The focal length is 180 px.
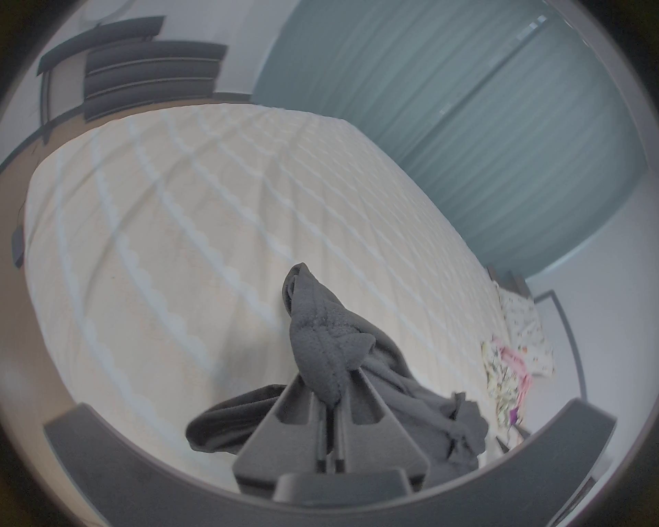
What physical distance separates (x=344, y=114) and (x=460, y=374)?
1.808 metres

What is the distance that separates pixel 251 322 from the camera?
171 millimetres

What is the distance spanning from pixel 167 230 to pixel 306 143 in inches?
17.46

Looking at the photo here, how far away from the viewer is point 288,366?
16.8 cm

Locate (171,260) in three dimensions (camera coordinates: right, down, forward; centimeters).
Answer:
(-16.5, -0.3, 15.0)

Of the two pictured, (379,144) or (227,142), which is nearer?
(227,142)

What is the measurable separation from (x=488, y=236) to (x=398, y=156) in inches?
41.64

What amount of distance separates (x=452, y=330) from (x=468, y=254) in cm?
81.5

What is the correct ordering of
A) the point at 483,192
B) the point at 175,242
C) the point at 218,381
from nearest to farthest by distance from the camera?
1. the point at 218,381
2. the point at 175,242
3. the point at 483,192

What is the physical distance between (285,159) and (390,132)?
1304 millimetres

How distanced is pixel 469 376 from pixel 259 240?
1.892 feet

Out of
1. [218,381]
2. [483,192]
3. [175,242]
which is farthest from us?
[483,192]

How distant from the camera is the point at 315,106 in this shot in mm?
1298

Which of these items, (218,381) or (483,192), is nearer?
(218,381)

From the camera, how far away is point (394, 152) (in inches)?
49.46

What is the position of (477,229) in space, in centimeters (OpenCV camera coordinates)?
(129.3, -29.5, 124.8)

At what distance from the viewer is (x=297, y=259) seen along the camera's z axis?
24.2cm

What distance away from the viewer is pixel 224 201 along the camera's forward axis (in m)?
0.221

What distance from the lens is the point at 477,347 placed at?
435 millimetres

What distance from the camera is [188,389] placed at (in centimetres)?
10.9

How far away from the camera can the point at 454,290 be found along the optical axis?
0.512 metres

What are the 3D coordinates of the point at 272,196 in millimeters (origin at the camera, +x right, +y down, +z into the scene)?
(-91, -109, 273)

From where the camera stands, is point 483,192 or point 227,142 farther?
point 483,192
